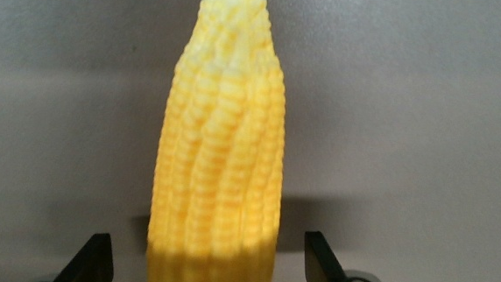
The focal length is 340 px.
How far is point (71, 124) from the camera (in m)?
0.149
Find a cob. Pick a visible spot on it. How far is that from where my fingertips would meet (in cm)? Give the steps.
Where the fingertips would meet: pixel (209, 237), depth ≈ 16.4 cm
Cob: pixel (221, 139), depth ≈ 10.8 cm
Ahead = object depth − fingertip depth = 10.8 − 16.4 = -5.6 cm
Right of the fingertips ≈ 0.7 cm
Down from the fingertips ≈ -5.2 cm
Distance = √(ahead² + right² + down²) = √((-5.6)² + 0.7² + (-5.2)²) = 7.7 cm
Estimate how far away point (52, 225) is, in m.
0.165
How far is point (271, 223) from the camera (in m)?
0.122
